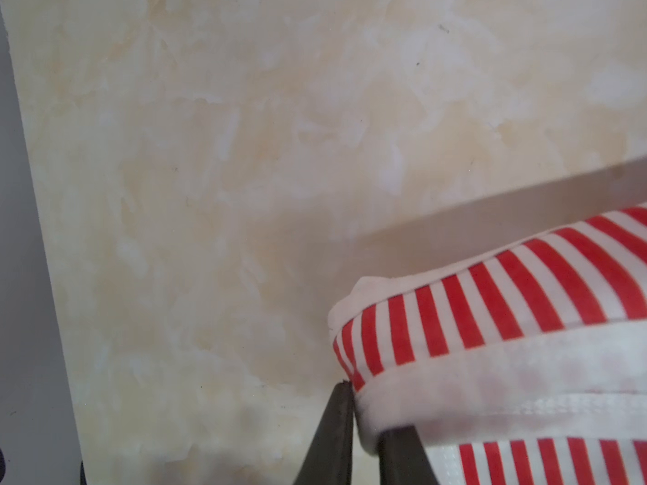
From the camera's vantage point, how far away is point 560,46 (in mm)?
89

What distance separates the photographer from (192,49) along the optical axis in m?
0.154

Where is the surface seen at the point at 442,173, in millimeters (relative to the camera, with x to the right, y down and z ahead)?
(44, -24, 108)

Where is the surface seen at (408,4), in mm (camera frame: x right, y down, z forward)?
(32, -83, 109)

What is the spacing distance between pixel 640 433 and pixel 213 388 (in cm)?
16.9

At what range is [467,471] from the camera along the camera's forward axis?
11.1 cm

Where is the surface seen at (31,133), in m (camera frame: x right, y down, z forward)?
(-0.181, -0.064, 0.213)

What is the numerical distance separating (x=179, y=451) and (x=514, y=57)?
0.745 ft

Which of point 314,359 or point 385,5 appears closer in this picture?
point 385,5

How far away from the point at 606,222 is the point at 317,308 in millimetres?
107

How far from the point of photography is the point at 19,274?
227 mm

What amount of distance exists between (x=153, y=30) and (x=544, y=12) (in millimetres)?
177

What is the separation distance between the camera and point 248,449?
155 mm

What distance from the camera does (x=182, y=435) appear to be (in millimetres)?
173

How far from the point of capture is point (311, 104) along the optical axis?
12.9 centimetres

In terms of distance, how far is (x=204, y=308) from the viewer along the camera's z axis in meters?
0.161

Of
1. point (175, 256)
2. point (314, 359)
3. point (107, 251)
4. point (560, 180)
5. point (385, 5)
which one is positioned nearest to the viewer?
point (560, 180)

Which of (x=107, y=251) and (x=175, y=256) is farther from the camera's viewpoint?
(x=107, y=251)

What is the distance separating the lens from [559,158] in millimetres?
92

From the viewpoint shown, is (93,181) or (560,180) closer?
(560,180)

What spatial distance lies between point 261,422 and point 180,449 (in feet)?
0.182

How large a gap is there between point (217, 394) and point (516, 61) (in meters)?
0.185

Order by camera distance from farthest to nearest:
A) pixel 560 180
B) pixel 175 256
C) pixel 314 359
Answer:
pixel 175 256 → pixel 314 359 → pixel 560 180
